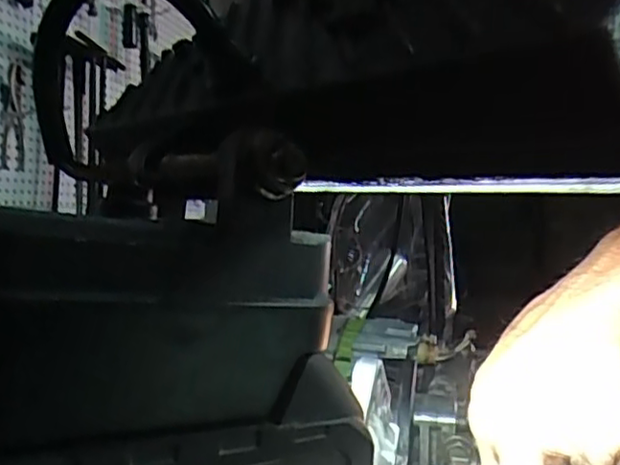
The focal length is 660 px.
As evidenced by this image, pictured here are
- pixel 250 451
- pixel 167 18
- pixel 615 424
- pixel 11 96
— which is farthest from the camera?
pixel 167 18

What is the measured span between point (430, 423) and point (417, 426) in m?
0.01

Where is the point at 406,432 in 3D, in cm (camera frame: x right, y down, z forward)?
(8.9, 18.4, 59.7)

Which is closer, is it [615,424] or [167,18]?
[615,424]

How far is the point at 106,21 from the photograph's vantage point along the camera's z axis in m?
1.18

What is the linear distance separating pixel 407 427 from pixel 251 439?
485 mm

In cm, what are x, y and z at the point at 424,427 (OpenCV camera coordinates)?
(10.5, 17.7, 59.2)

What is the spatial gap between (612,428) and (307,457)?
16.1 centimetres

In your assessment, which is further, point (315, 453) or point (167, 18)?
point (167, 18)

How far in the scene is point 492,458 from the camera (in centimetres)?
29.5

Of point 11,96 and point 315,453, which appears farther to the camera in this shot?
point 11,96

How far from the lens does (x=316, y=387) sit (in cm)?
15.8

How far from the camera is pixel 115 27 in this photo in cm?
122.2

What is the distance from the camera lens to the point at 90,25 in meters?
1.16

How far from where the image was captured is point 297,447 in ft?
0.50

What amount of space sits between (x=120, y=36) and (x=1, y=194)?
42.4cm

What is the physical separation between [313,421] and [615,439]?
0.16 meters

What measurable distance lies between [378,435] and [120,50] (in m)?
1.02

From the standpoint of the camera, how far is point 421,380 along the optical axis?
0.74m

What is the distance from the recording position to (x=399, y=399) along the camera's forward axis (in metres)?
0.62

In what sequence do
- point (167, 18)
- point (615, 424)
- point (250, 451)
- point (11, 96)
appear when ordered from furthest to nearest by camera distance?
point (167, 18) > point (11, 96) > point (615, 424) > point (250, 451)

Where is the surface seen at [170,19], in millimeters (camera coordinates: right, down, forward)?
(-282, -430, 1334)

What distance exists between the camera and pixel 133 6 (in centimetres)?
120.7
